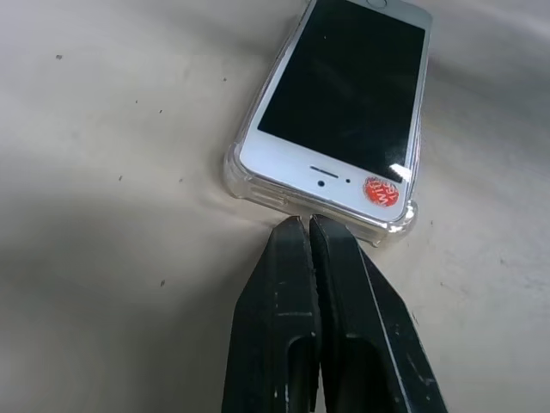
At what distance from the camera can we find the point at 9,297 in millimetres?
81

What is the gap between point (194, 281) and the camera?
0.091m

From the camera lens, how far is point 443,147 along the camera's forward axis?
135mm

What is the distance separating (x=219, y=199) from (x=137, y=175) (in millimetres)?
26

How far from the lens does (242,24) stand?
14.9 cm

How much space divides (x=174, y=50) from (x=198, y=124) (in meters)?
0.040

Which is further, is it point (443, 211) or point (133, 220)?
point (443, 211)

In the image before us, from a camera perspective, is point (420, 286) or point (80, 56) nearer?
point (420, 286)

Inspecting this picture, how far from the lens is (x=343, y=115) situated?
0.385 feet

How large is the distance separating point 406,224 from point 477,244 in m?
0.030

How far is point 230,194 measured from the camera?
0.349 ft

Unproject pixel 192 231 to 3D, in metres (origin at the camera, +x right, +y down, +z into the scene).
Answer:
(-0.024, 0.007, 0.098)

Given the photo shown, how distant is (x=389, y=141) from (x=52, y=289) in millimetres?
109

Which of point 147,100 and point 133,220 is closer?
point 133,220

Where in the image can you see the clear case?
(236,176)

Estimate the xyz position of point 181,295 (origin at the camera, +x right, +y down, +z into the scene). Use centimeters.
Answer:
(-2.5, 2.3, 8.8)

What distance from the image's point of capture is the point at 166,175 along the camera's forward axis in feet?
0.345

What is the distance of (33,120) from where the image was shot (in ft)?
0.349
